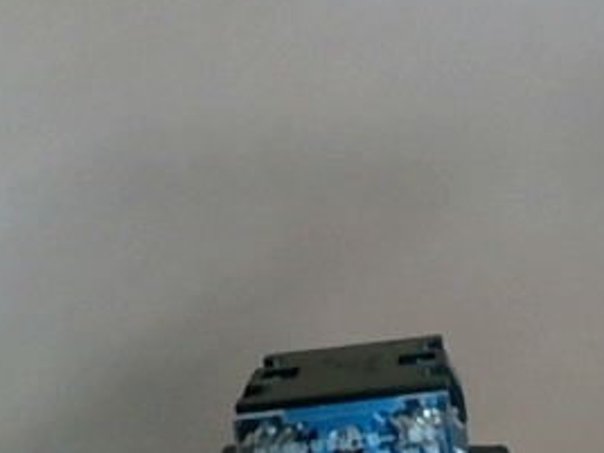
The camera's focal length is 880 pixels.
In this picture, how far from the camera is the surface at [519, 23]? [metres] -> 0.292
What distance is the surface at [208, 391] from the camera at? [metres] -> 0.330
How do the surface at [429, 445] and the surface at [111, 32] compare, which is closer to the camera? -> surface at [429, 445]
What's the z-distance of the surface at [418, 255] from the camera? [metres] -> 0.313
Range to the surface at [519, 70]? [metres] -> 0.296
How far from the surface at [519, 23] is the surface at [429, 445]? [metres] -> 0.197
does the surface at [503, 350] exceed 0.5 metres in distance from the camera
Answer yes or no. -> No.
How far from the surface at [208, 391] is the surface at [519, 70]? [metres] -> 0.161
